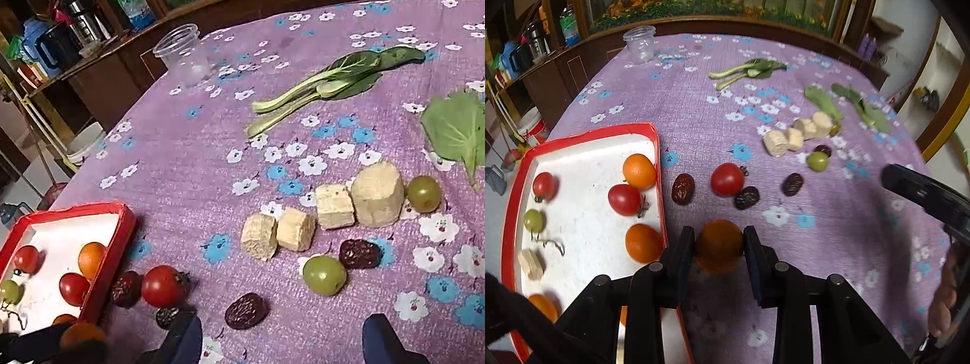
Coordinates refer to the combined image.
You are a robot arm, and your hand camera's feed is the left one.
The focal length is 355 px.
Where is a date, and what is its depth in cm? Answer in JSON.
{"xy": [245, 310], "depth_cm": 21.6}
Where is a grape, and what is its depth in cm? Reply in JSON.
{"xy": [322, 274], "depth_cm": 20.7}
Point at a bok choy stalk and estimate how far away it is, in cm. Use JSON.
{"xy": [332, 72], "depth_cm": 36.4}
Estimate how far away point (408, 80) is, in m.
0.335
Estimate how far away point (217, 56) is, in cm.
55.8
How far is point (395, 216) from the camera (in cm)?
22.8
